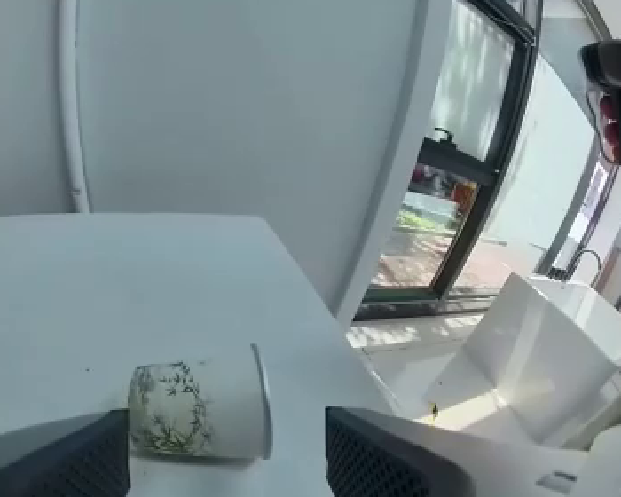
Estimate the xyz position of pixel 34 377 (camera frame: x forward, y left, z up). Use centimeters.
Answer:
(12.4, 21.6, -10.0)

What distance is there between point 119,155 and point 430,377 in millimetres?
1758

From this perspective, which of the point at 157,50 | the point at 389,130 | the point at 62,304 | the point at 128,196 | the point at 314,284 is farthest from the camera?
the point at 314,284

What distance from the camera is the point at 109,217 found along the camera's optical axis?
40.6 centimetres

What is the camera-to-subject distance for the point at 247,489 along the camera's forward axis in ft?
0.407

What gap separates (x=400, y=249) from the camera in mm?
2966

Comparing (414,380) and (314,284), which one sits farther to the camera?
(414,380)

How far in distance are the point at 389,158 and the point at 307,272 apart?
1.493ft

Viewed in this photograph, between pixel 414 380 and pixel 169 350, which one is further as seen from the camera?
pixel 414 380

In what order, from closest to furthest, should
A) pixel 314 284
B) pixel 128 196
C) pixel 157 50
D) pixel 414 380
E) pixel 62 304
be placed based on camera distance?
pixel 62 304
pixel 157 50
pixel 128 196
pixel 314 284
pixel 414 380

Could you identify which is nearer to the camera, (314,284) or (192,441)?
(192,441)

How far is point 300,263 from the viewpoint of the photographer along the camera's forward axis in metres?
0.922

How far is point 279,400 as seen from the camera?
196 millimetres

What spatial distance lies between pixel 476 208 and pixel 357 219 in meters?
1.093

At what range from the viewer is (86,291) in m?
0.230

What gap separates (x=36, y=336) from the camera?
15.5 centimetres

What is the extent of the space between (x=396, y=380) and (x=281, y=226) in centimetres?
108.8

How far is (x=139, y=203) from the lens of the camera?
24.55 inches

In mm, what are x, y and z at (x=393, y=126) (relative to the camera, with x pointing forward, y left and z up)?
(813, -259, 367)

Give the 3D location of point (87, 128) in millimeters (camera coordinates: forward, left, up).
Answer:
(488, 516, 320)

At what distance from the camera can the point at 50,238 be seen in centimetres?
29.6

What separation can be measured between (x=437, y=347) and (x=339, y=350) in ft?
5.691

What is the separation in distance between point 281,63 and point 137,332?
69.0 centimetres
